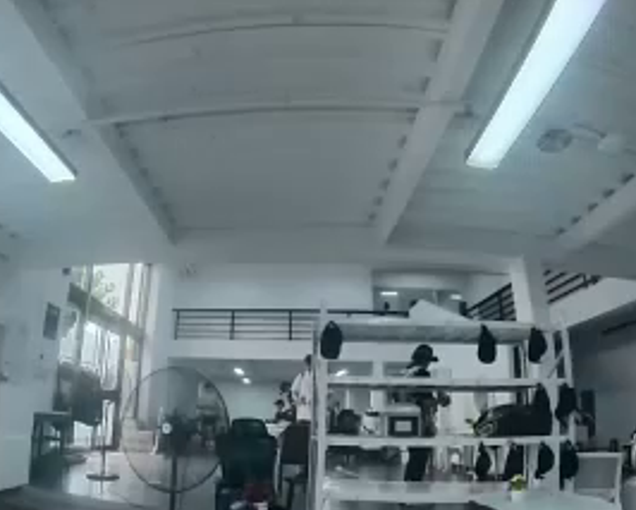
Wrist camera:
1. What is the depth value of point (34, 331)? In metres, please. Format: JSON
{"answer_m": 3.45}
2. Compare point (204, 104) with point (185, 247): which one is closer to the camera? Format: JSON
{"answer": "point (204, 104)"}
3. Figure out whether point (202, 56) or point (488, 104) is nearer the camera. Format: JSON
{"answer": "point (202, 56)"}
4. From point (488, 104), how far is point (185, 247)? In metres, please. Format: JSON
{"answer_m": 2.72}
